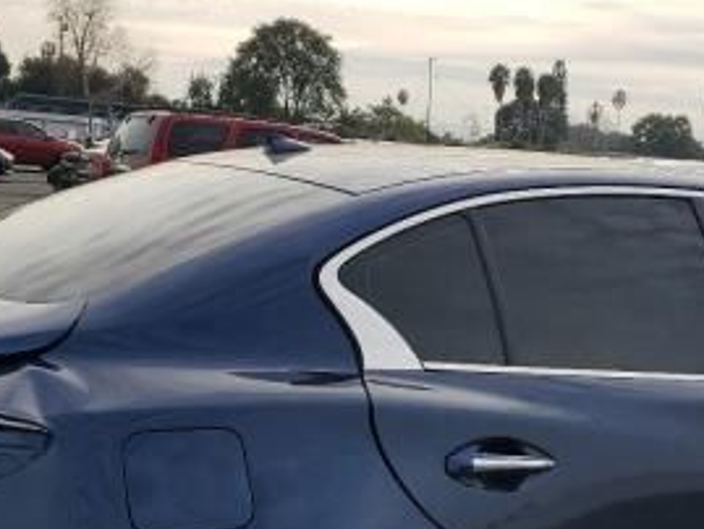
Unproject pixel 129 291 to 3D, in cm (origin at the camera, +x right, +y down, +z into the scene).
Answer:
(-45, 6, 294)

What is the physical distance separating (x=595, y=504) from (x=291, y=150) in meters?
1.35

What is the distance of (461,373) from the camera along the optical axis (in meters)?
3.02

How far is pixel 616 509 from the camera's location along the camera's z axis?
306 cm

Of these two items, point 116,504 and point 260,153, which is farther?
point 260,153

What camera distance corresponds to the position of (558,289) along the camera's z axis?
3.26m

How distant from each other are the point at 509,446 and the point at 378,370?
1.05 ft

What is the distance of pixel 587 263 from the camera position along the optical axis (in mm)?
3338

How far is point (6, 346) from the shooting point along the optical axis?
2.74 metres

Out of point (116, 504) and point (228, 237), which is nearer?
point (116, 504)

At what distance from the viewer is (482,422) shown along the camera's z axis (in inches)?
116

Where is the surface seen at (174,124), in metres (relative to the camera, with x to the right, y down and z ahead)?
(-2.12, -1.66, 17.63)

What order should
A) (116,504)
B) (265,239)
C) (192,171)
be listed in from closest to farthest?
1. (116,504)
2. (265,239)
3. (192,171)

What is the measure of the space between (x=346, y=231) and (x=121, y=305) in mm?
506

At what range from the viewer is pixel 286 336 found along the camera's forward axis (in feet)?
9.50

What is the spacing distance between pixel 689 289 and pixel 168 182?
135cm

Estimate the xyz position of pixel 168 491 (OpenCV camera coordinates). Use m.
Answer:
(-0.33, 0.41, 2.62)

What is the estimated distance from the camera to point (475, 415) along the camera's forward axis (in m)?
2.95

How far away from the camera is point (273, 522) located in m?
2.67

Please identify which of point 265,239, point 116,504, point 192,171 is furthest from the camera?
point 192,171

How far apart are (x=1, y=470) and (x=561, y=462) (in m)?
1.15

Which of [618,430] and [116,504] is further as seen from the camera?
[618,430]

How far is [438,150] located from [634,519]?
1.17m
